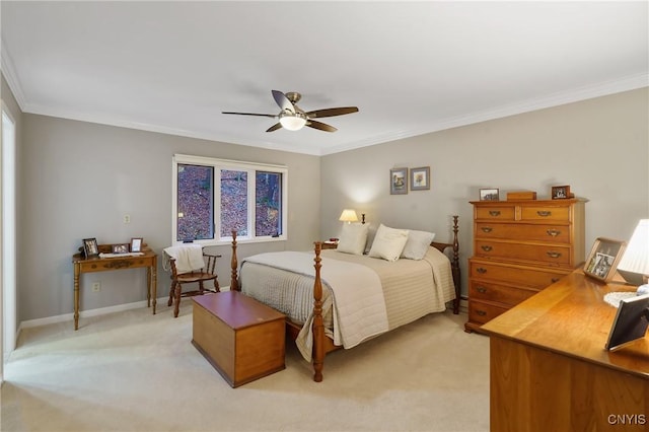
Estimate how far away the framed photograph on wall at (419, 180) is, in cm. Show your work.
Edges: (419, 167), (419, 190)
Real size ≈ 33.1 cm
Apparent size = 190 - 167 = 23 px
Focal length ≈ 320 px
Distance from the camera = focal length * real size / apparent size = 320 * 33.1 / 23 = 460.5 cm
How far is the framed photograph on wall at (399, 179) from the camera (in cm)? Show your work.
Edges: (399, 167), (399, 195)
Real size ≈ 40.2 cm
Apparent size = 195 - 167 = 28 px
Distance from the camera = focal length * real size / apparent size = 320 * 40.2 / 28 = 459.4 cm
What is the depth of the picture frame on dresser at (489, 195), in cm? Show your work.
Edges: (479, 194), (499, 194)
Real size ≈ 23.4 cm
Apparent size = 499 - 479 = 20 px
Distance from the camera = focal length * real size / apparent size = 320 * 23.4 / 20 = 374.4 cm
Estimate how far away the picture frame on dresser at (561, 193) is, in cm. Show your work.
Edges: (551, 192), (571, 193)
Real size ≈ 19.1 cm
Apparent size = sqrt((571 - 551)^2 + (193 - 192)^2) = 20 px
Distance from the camera = focal length * real size / apparent size = 320 * 19.1 / 20 = 305.6 cm
